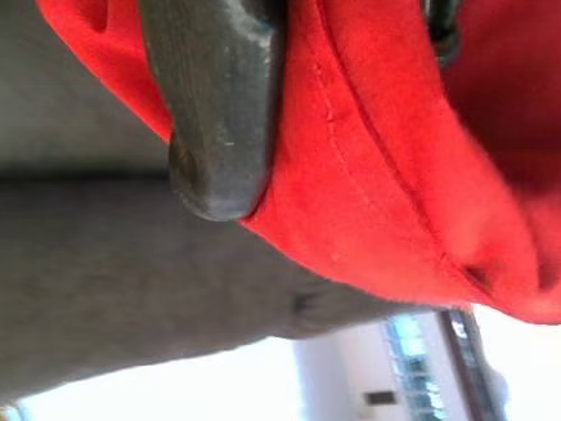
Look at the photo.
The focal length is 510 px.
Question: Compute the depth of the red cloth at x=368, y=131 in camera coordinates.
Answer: 5.9 centimetres

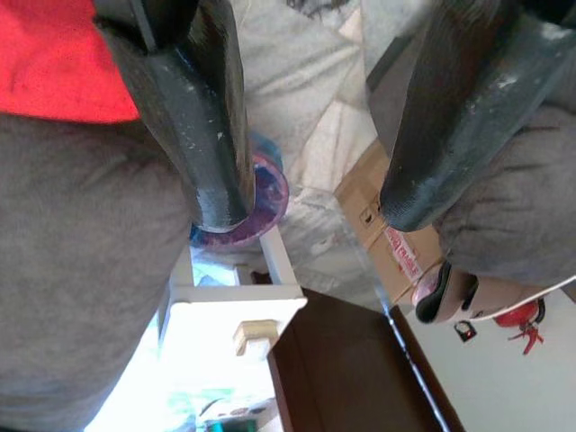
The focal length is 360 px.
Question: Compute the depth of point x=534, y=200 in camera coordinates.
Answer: 51.0 centimetres

